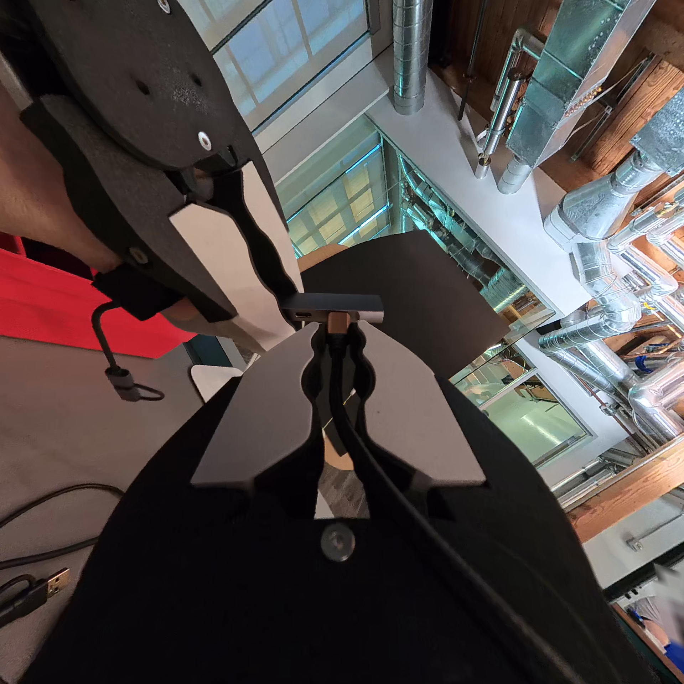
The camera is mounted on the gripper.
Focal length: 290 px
> distance pixel (323,205) and pixel (626,89)
[A] 3.47 m
[B] 5.43 m
[C] 8.48 m
[A]
> From the camera's point of view, how much farther is pixel (363,72) than pixel (429,392)?
[A] 1.54 m
[B] 2.95 m
[B]
> How far is pixel (429,392) located from pixel (511,235)?
[A] 3.13 m
[B] 5.83 m
[C] 1.68 m
[A]
> Estimate how far from the lens pixel (626,89) is.
[A] 4.08 m
[B] 1.98 m
[B]
> How much distance separates the camera from pixel (323,205)?
[A] 18.82 m
[B] 4.59 m
[C] 38.11 m
[D] 9.29 m
[B]
